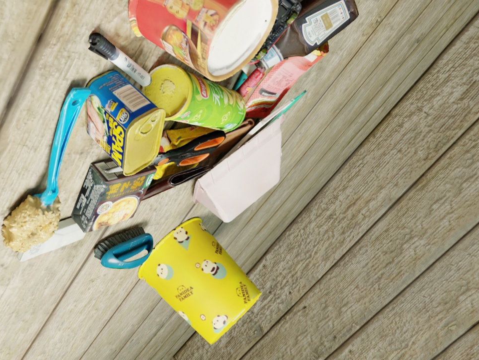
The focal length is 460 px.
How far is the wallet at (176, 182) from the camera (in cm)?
81.2
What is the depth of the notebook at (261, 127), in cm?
96.6
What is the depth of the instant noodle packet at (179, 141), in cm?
78.6
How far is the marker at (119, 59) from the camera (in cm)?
52.8
